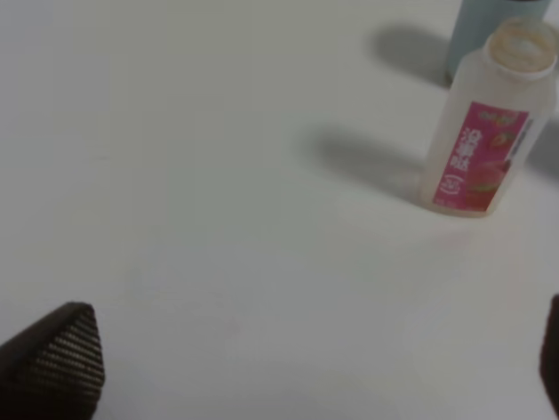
Distance of pixel [464, 181] from the lens? Round it. Tell me briefly.
Answer:
37 cm.
What depth does the camera see pixel [179, 371] at? Round it. Tell me briefly.
Answer:
Depth: 31 cm.
I want to know how far pixel [501, 93] is from the camera. Round it. Tell me briefly.
Answer:
Pixel [501, 93] sits about 31 cm away.
